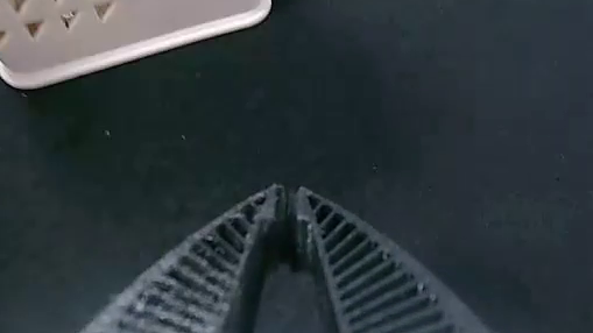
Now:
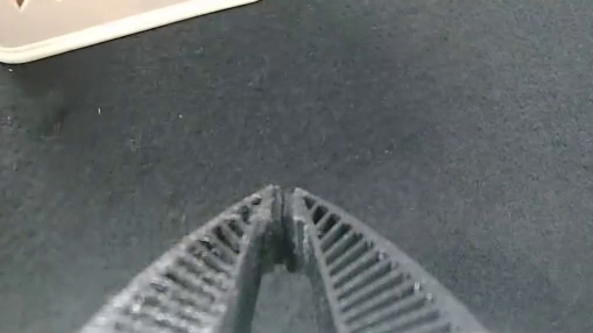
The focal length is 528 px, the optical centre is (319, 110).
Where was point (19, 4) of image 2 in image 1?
[32, 34]
